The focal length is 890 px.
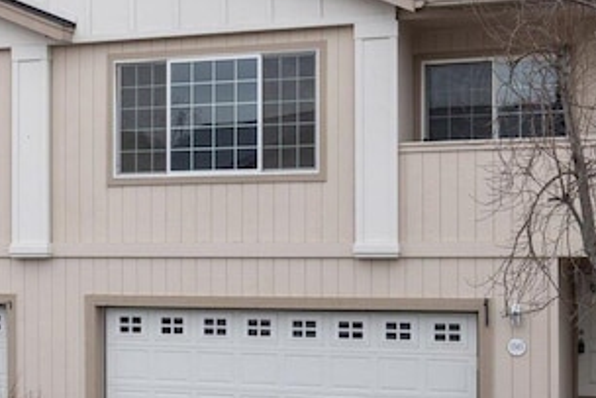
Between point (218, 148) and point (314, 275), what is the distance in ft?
5.98

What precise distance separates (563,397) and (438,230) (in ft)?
9.52

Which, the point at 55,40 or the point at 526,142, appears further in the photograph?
the point at 55,40

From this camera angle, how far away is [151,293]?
1015cm

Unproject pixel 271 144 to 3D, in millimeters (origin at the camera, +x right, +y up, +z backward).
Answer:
(-301, 611, -9983)

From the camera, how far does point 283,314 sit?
32.7 feet

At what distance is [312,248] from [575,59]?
11.1 ft

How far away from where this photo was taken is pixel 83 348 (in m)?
10.2

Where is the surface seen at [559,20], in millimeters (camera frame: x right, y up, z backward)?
(2402, 1632, -8363)

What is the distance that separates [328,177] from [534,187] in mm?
2171

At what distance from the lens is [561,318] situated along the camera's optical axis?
9.76m

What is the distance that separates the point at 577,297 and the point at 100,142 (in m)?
6.38

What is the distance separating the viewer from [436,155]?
31.3 feet

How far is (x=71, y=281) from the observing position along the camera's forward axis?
34.0ft

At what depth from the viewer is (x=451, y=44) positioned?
10416 millimetres

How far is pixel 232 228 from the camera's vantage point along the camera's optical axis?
997cm

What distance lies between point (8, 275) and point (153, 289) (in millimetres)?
1853

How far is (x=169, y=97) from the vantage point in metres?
10.3

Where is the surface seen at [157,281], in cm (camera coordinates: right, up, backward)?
(-162, -95, -1016)
